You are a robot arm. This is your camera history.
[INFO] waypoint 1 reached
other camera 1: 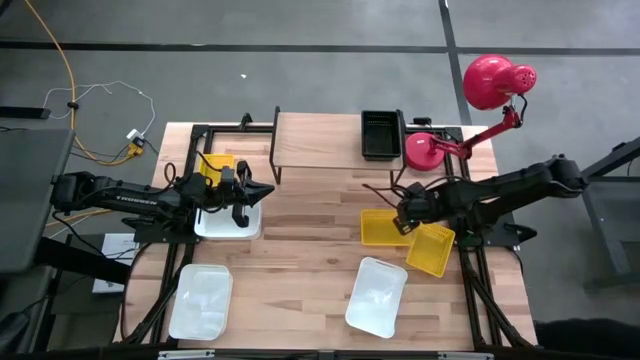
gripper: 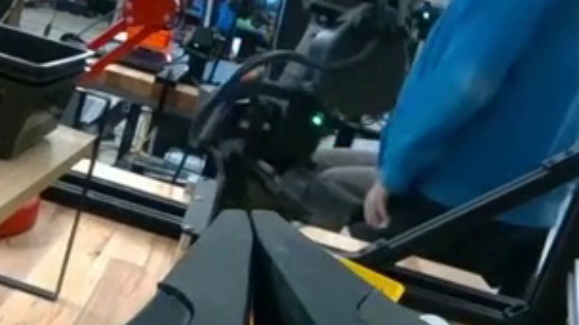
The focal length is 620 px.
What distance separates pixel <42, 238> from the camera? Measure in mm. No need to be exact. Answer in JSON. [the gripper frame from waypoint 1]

{"answer_mm": 591}

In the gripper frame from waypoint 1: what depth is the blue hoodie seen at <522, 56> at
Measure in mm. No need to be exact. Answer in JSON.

{"answer_mm": 909}

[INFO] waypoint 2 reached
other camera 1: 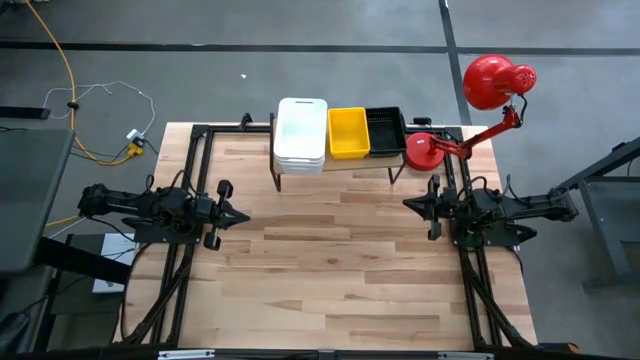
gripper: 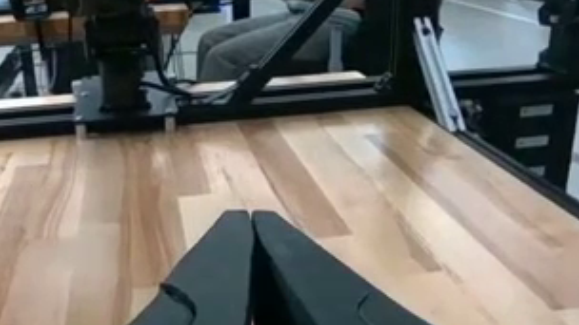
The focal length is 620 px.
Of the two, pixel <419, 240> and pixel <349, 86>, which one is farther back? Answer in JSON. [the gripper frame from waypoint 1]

{"answer": "pixel <419, 240>"}

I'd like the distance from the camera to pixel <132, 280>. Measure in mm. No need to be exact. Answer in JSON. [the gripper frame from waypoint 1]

{"answer_mm": 574}

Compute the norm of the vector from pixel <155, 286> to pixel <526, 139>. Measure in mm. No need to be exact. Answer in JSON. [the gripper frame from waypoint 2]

{"answer_mm": 599}

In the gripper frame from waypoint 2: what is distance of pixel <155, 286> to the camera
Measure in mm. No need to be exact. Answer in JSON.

{"answer_mm": 435}

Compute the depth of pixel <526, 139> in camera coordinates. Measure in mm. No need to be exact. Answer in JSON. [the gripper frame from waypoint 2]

{"answer_mm": 861}

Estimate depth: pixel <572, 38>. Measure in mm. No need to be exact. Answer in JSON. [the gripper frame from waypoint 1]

{"answer_mm": 906}

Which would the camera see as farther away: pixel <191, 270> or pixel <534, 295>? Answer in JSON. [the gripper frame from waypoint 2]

{"answer": "pixel <534, 295>"}

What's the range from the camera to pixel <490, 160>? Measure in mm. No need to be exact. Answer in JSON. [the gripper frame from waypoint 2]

{"answer_mm": 643}

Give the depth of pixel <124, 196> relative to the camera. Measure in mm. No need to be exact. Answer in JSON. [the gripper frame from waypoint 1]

{"answer_mm": 720}

